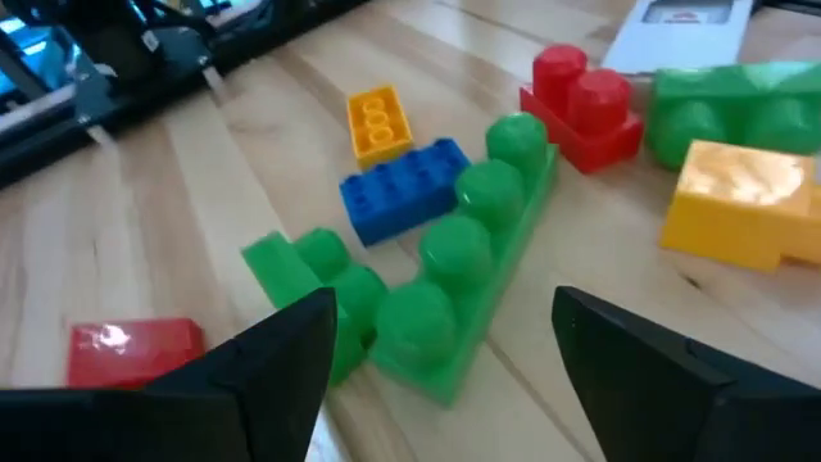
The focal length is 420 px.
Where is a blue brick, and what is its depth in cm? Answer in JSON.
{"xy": [400, 191], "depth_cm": 19.5}
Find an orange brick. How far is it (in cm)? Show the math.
Location: (379, 123)
Opposite edges: (350, 133), (406, 117)
Size in the image = √((406 - 350)² + (133 - 117)²) = 58 px
Actual size ≈ 3.3 cm
Depth = focal length × actual size / size in the image = 420 × 3.3 / 58 = 23.9 cm
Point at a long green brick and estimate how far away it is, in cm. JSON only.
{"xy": [468, 275], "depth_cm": 15.1}
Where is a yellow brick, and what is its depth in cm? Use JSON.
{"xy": [738, 198], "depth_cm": 14.1}
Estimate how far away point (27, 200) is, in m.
0.328
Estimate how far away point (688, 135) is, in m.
0.176
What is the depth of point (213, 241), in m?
0.241
